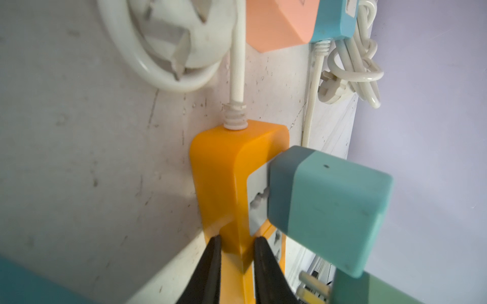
To reach the light blue plug near x=329, y=200, the hand has to go right.
The sideways and vertical offset from the gripper's axis to the orange strip near x=218, y=163 is 9 mm left and 51 mm up.
The up/down offset of the light blue plug near x=329, y=200 from the tool axis, in the tool frame, is 39 mm up.
